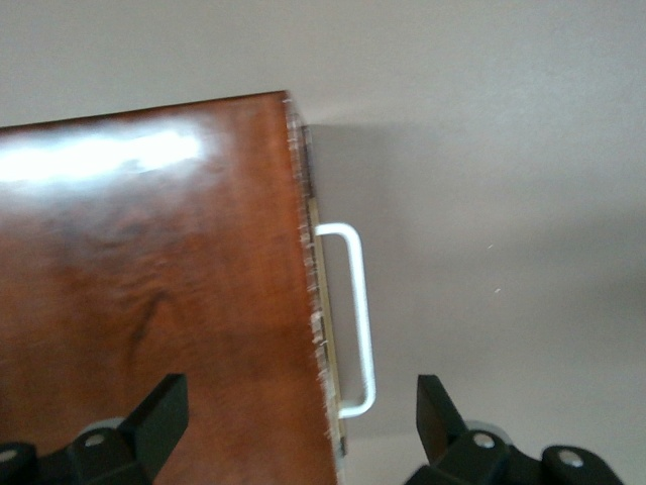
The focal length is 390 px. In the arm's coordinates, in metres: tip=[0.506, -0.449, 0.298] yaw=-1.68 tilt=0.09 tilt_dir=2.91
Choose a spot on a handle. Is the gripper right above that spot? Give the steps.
Handle: pixel (350, 409)
Where the gripper would land: (311, 316)
Offset right in the picture ~ 0.035 m
Offset up in the picture ~ -0.206 m
Picture right, in the arm's axes = (cos(yaw), sin(yaw)) = (cos(-1.68), sin(-1.68)) = (-0.109, -0.994)
Picture up, in the arm's axes = (-sin(yaw), cos(yaw)) = (0.994, -0.109)
Move = offset right * picture right + offset up * picture up = 0.035 * (-0.109, -0.994) + (-0.206) * (0.994, -0.109) = (-0.209, -0.012) m
New position = tip + move = (0.506, -0.449) + (-0.209, -0.012) = (0.297, -0.461) m
Distance to move = sqrt((-0.209)**2 + (-0.012)**2) = 0.209 m
Lined up (within 0.02 m)? 0.209 >= 0.02, so no
